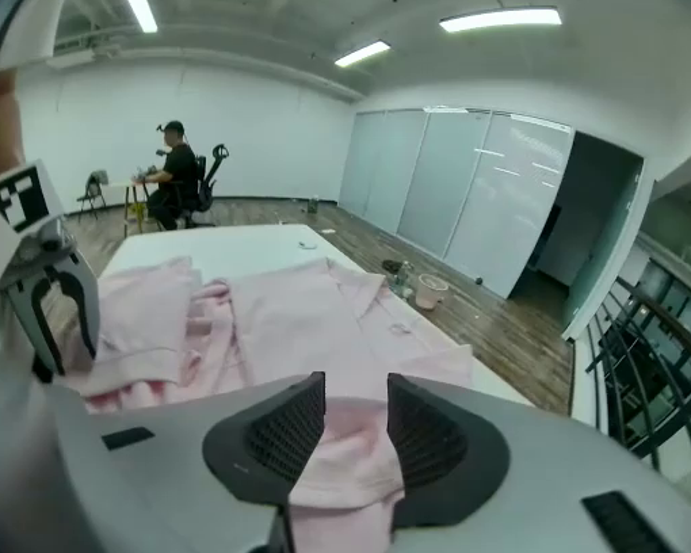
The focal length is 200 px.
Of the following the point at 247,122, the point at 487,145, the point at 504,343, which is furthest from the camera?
the point at 247,122

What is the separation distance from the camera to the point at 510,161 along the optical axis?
207.8cm

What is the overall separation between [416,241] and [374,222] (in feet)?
3.647

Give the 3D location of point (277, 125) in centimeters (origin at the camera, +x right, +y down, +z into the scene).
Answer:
(-156.2, -339.0, 389.4)

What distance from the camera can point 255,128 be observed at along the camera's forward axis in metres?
3.662

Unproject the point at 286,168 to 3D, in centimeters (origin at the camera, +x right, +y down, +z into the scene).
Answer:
(-143.3, -259.1, 453.1)

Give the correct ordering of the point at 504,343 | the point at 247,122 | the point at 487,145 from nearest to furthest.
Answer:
1. the point at 504,343
2. the point at 487,145
3. the point at 247,122

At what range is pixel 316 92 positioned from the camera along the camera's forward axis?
12.809 ft

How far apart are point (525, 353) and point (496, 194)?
2.085 metres

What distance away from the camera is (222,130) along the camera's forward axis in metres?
3.304

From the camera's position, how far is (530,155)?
6.079 ft

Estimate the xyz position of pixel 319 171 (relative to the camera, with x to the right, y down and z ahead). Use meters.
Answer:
(-0.703, -2.743, 5.004)

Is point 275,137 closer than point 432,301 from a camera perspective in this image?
No

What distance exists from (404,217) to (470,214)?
1217 mm

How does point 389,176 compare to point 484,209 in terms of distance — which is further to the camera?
point 389,176

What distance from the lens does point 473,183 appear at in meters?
2.537

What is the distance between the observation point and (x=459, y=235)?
9.334ft

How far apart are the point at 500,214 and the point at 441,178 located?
1.106 m

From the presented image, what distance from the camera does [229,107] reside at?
3.145 m

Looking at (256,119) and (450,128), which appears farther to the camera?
(256,119)

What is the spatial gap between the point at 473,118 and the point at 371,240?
2513mm

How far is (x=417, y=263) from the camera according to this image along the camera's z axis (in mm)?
2847

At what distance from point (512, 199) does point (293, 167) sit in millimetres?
4574
